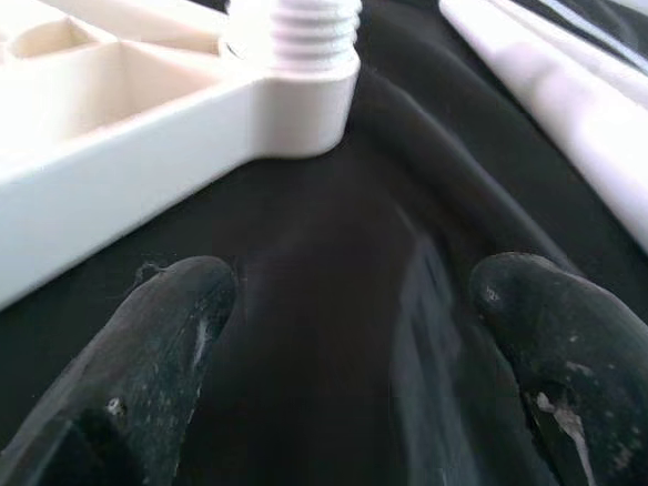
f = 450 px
Relative to the camera, point x=214, y=70 is deeper than point x=573, y=395 by 0.102 m.
As far as I can tell, point x=547, y=245 is 0.158 m from the camera.
Seen from the camera, point x=257, y=254 lies at a depth of 0.145 m.
In this image, the depth of point x=206, y=192 is roughly 0.164 m.
Measured from the camera, the farther of point x=363, y=427 and point x=394, y=302 is point x=394, y=302.
The distance from point x=394, y=302 to point x=573, y=395 is 0.073 m.
distance from point x=363, y=427 to point x=257, y=254 is roughly 0.063 m
